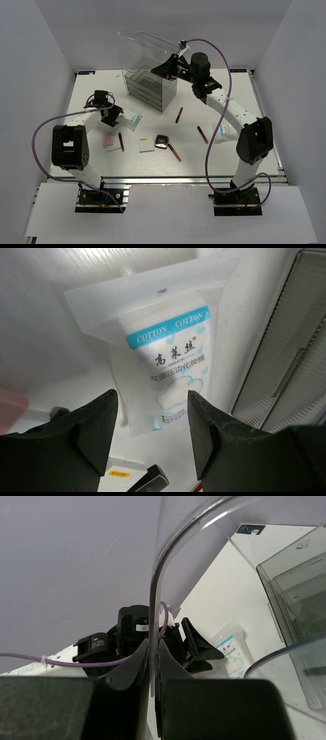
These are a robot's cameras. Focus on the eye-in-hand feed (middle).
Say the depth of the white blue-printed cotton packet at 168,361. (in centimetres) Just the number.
14.7

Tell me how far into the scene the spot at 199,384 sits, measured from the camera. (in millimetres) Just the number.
182

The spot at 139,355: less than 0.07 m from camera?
No.

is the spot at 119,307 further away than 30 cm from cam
No.

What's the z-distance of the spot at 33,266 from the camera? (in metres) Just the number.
0.112

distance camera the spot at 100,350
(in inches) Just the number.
6.4

